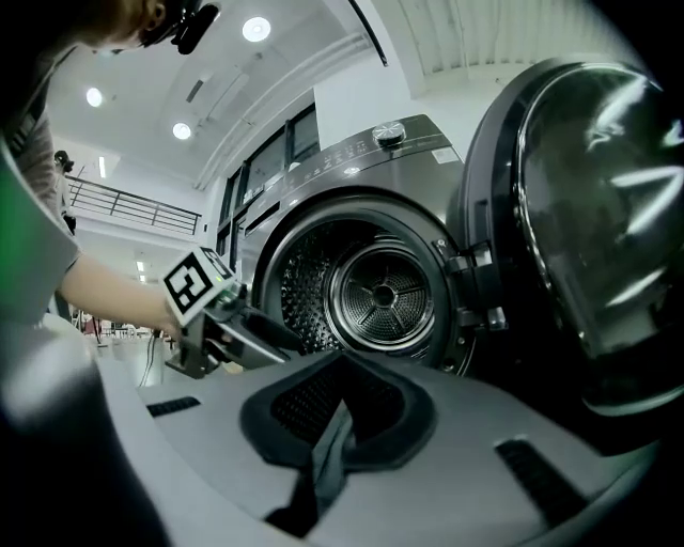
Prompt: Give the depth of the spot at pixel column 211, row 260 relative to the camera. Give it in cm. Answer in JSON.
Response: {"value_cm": 16.1}

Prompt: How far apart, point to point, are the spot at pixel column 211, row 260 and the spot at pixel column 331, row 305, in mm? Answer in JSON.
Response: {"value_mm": 657}

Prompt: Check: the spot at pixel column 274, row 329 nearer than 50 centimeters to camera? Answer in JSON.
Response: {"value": true}

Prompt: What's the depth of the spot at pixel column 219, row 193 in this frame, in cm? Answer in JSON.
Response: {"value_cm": 350.0}

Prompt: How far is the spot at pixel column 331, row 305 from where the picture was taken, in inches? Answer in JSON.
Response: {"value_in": 30.8}

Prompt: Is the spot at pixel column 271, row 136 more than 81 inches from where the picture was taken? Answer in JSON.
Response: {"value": true}

